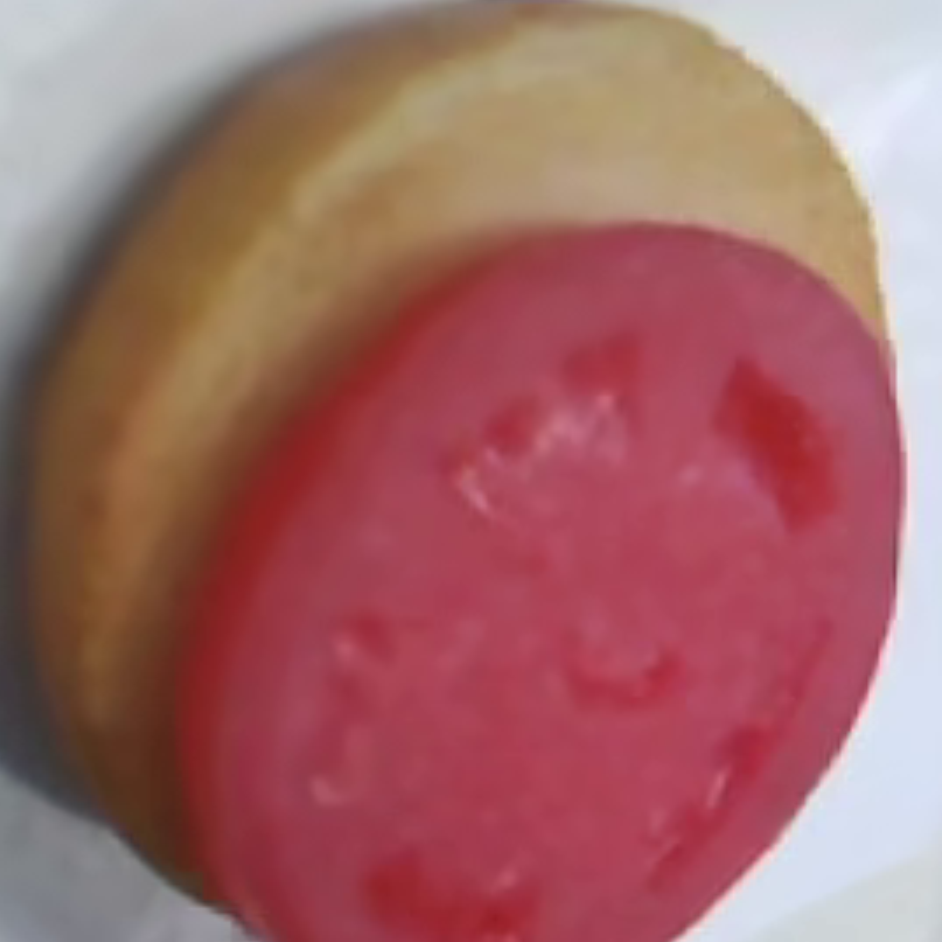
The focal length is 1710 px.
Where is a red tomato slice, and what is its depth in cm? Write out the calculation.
Pixel: (548, 597)
Edge pixels: (252, 928), (846, 304)
Apparent size = sqrt((846 - 252)^2 + (928 - 304)^2) = 862 px
Physical size ≈ 8.1 cm
Distance from the camera = focal length * physical size / apparent size = 1710 * 8.1 / 862 = 16.1 cm
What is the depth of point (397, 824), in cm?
15.6
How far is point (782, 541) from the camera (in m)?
0.176
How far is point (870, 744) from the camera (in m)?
0.250
